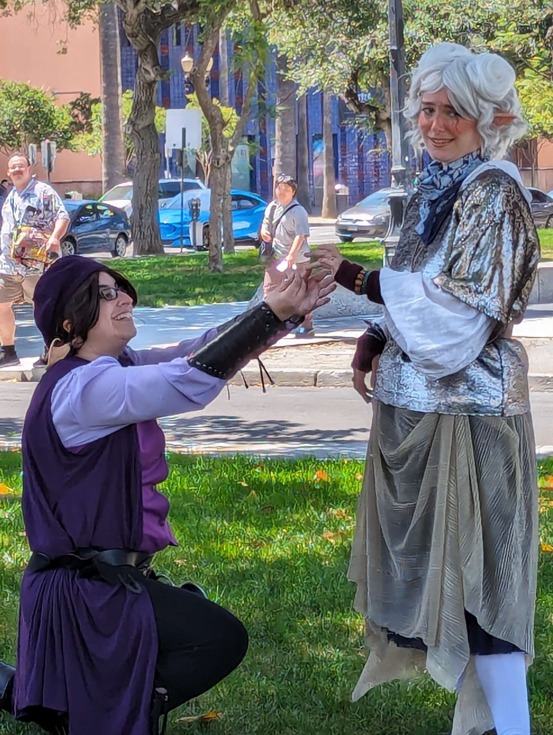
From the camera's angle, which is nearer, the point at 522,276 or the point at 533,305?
the point at 522,276

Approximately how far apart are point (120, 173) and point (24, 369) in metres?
29.5

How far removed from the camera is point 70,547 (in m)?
3.81

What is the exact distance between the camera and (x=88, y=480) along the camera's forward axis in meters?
3.75

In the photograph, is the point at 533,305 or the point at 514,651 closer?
the point at 514,651

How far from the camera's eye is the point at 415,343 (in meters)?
3.65

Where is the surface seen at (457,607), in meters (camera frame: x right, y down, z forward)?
(0.49, 0.64, 3.73)

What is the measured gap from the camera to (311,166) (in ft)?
228

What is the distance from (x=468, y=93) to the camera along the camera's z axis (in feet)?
12.1

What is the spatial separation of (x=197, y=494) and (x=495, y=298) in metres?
4.04

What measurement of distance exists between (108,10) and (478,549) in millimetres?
35617

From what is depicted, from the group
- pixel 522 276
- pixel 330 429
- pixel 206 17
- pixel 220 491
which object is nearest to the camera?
pixel 522 276

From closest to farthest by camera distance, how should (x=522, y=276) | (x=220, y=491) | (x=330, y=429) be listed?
(x=522, y=276) < (x=220, y=491) < (x=330, y=429)

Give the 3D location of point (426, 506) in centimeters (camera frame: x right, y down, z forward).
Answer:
(41, 38, 378)

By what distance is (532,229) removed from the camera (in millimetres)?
3758

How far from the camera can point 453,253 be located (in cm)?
368

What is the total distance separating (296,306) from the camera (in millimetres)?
3530

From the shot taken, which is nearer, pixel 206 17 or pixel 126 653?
pixel 126 653

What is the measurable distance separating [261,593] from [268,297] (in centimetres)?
222

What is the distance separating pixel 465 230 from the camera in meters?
3.66

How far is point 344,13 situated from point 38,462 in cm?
3033

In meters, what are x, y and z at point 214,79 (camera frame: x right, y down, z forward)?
(-3.26, -15.25, 72.33)

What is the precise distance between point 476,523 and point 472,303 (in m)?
0.59
